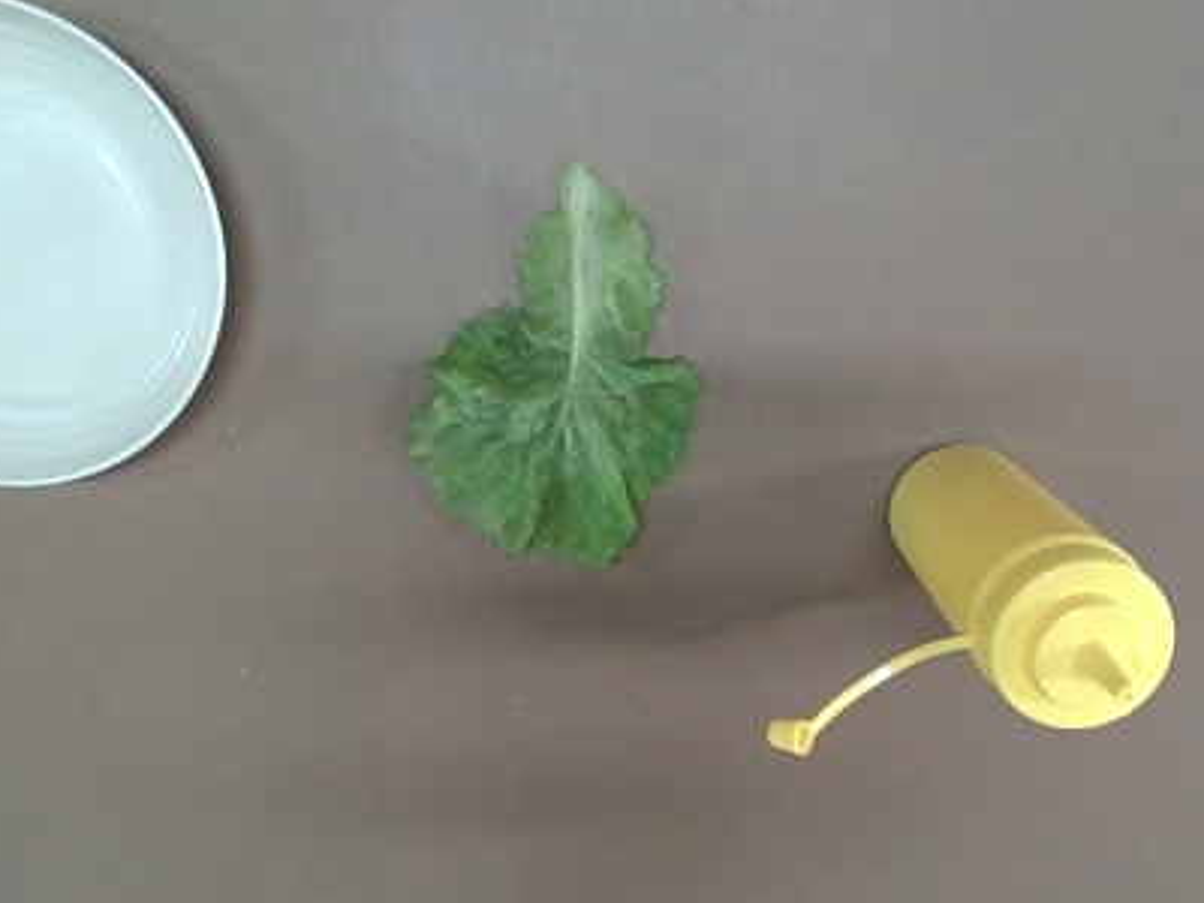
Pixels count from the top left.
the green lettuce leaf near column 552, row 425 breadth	10.8 centimeters
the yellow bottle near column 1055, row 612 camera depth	37.5 centimeters
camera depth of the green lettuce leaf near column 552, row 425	50.9 centimeters
